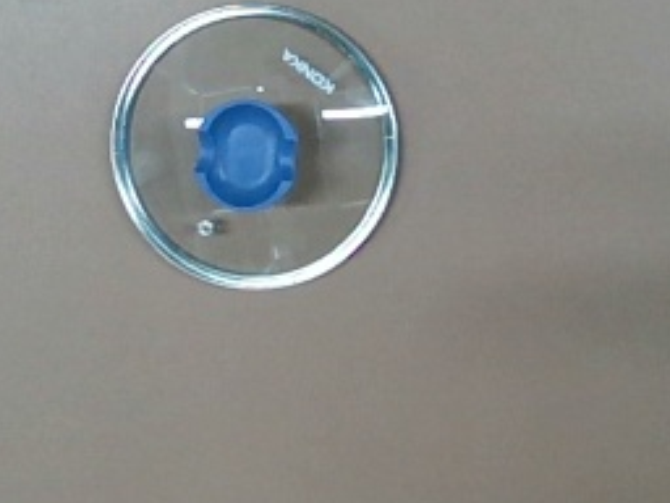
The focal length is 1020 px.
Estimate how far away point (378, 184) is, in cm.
61.4
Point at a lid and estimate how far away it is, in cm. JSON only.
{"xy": [252, 127], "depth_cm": 56.0}
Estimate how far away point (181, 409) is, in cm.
64.3
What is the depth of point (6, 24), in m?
0.61
